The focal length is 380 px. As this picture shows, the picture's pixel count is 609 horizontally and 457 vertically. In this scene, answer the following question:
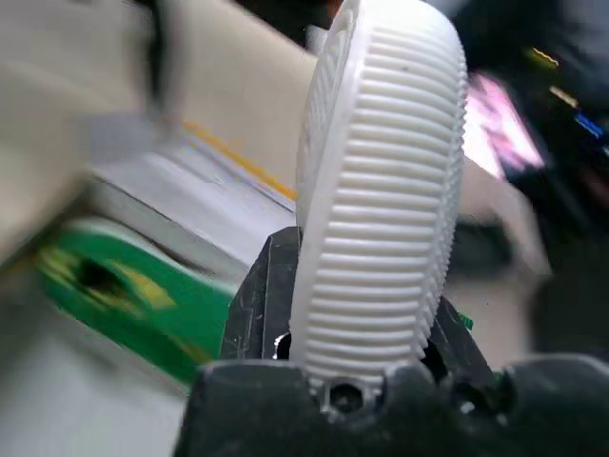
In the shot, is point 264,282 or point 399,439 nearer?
point 399,439

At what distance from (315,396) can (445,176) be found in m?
0.050

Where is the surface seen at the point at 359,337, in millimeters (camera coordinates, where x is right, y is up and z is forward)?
(11, -20, 70)

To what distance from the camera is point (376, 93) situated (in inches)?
2.79

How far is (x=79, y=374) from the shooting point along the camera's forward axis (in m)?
0.203

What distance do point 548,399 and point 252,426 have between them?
0.044m

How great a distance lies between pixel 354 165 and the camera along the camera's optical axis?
71 mm

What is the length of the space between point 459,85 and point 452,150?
1.4 cm

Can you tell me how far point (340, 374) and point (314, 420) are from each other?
0.67 inches

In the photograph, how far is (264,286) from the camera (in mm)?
75

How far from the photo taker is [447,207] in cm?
7.8

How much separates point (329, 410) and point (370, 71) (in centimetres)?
6.2

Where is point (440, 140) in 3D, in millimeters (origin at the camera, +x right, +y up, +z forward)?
(28, 18, 75)

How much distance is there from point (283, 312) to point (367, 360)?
20mm

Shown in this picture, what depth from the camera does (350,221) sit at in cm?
7.1

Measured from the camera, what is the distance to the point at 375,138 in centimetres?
7.1

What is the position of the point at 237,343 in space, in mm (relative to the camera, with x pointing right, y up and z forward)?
(-12, -22, 73)

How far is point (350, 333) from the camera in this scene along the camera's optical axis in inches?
2.76

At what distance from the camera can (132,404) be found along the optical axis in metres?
0.207
